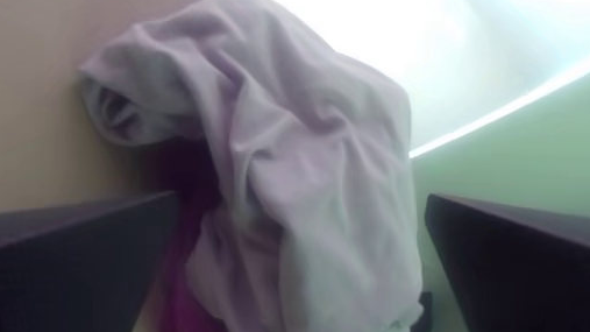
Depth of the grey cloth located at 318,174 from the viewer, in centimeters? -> The z-distance from the camera to the grey cloth located at 318,174 is 18.8 centimeters.
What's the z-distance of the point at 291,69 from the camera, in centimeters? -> From the viewpoint of this photo, the point at 291,69 is 21.9 centimeters away.
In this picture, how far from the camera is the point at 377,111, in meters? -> The range from the camera to the point at 377,111 is 0.232 meters.
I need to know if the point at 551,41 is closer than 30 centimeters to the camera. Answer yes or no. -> No.
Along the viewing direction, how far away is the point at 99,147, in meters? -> The point at 99,147 appears at a camera distance of 0.236 meters.
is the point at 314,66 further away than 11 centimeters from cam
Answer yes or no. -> Yes.
